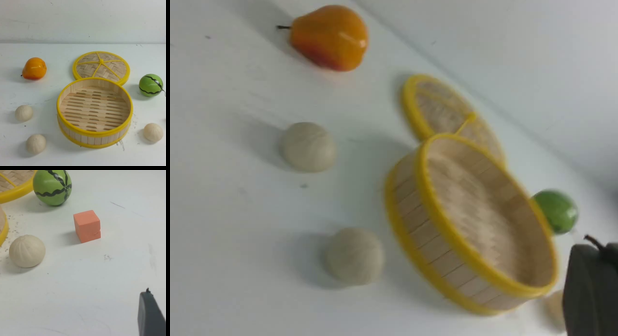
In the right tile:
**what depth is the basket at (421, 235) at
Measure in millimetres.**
About 421 mm from the camera.

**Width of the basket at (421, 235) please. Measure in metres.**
roughly 0.191 m

